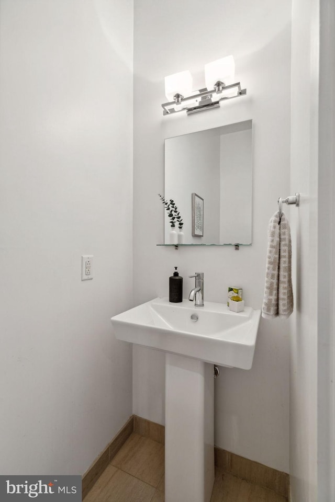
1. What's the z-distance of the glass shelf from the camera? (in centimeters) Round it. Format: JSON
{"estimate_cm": 156}
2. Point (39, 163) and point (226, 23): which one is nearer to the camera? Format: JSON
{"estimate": "point (39, 163)"}
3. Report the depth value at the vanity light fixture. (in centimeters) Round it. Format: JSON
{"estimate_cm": 160}
